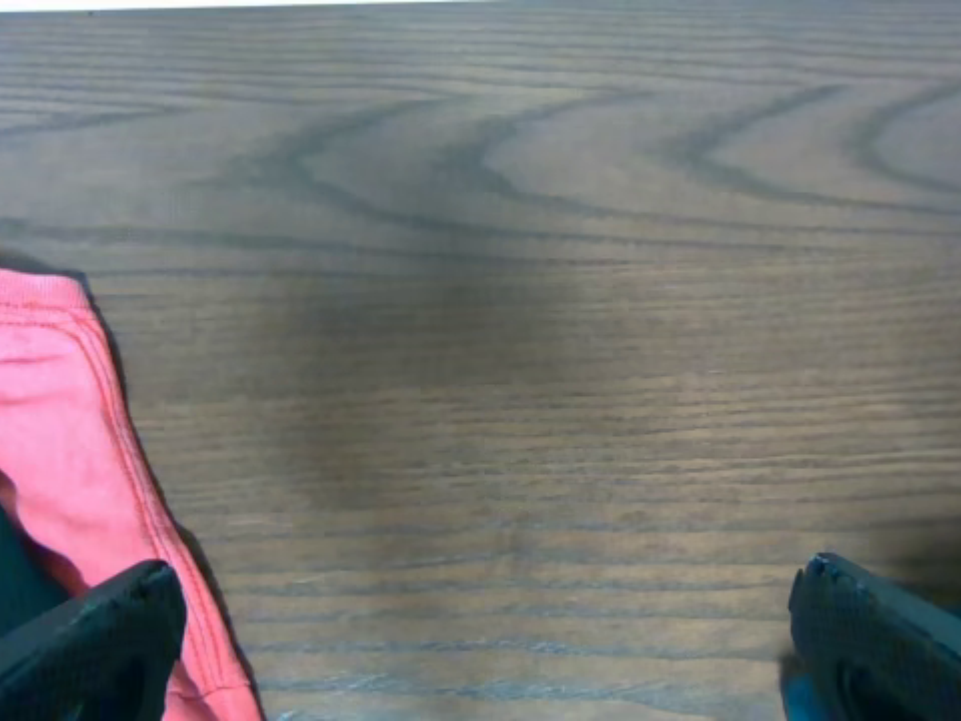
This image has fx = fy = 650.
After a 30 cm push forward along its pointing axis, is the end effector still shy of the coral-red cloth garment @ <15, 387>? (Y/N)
N

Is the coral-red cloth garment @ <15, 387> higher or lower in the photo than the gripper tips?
The coral-red cloth garment @ <15, 387> is higher in the photo.

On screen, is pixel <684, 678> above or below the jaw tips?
In the photo, pixel <684, 678> is below the jaw tips.

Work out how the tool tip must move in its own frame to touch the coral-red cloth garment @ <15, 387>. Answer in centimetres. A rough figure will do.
Move the gripper 18 cm to the left, 5 cm down and 15 cm forward.

